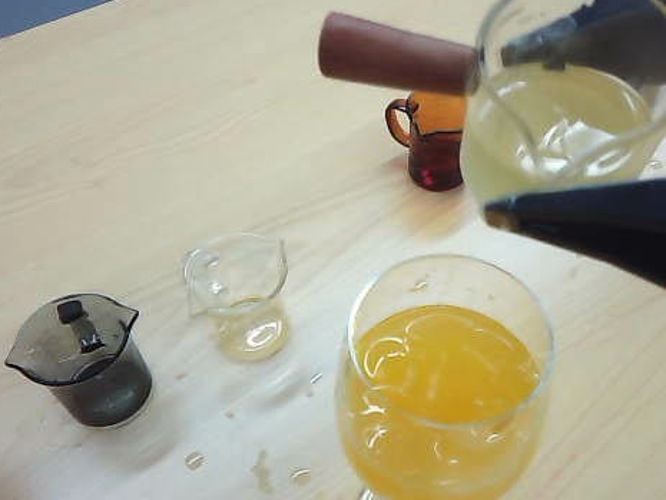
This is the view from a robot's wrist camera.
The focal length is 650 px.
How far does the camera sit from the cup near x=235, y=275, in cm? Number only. 46.1
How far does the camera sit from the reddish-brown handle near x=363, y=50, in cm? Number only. 19.0
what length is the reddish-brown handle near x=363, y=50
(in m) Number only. 0.046
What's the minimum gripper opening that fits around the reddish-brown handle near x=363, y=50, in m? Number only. 0.017
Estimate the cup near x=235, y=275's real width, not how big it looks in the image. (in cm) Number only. 6.1
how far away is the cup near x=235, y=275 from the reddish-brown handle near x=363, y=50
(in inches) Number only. 11.7
